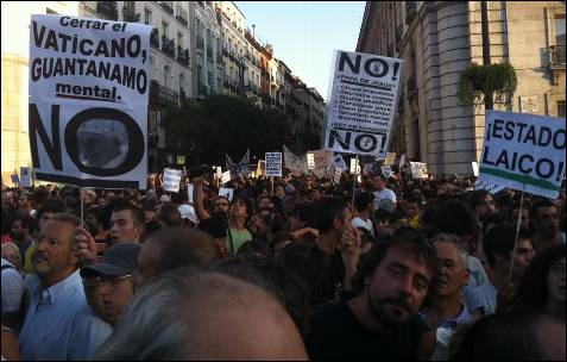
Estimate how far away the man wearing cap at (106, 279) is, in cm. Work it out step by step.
Edges: (112, 245), (112, 325)
Real span: about 35.8 cm
Span in pixels = 325 - 245 = 80 px
Focal length: about 640 px
Depth = focal length * real span / span in pixels = 640 * 35.8 / 80 = 286.4 cm
